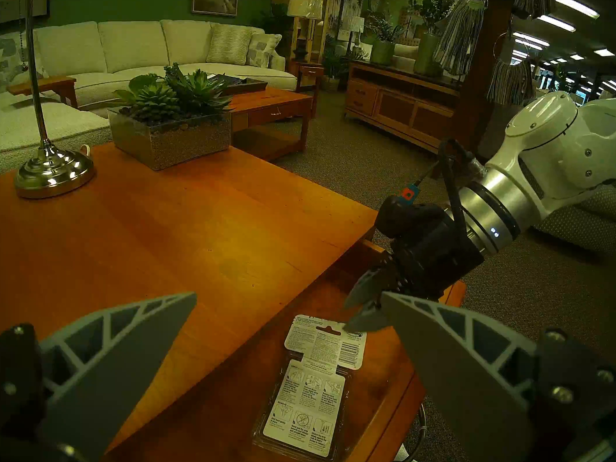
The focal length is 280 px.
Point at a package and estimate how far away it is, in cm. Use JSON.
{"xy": [300, 424], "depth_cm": 27.2}
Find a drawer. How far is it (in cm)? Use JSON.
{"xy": [269, 114], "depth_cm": 178.2}
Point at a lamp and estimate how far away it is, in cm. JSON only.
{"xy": [305, 4], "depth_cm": 263.5}
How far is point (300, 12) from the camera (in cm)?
269.4
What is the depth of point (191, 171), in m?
0.552
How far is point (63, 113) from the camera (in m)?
0.766
